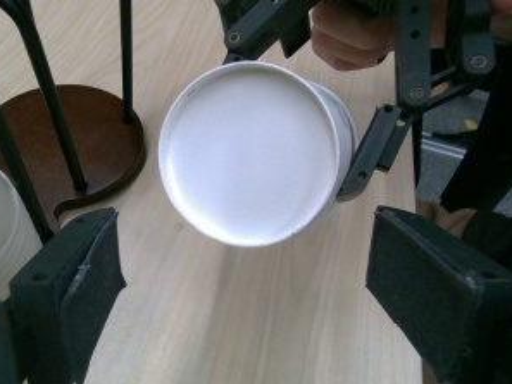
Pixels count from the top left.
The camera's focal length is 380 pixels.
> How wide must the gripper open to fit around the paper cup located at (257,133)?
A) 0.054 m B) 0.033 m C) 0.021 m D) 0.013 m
A) 0.054 m
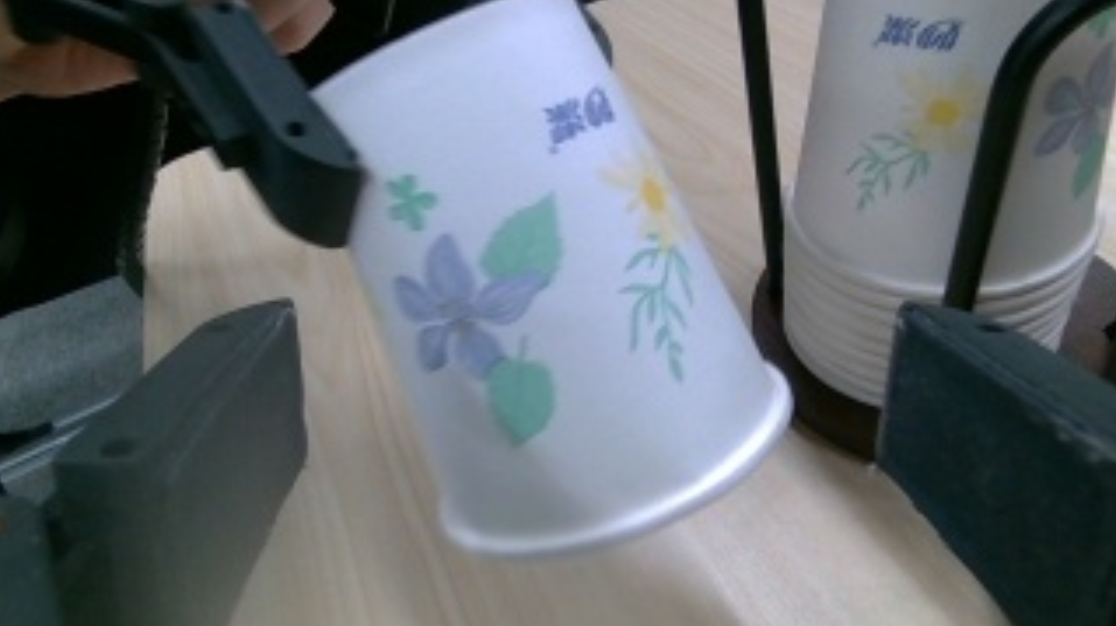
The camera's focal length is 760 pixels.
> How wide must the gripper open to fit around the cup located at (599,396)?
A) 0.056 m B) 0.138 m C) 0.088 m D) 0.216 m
A) 0.056 m
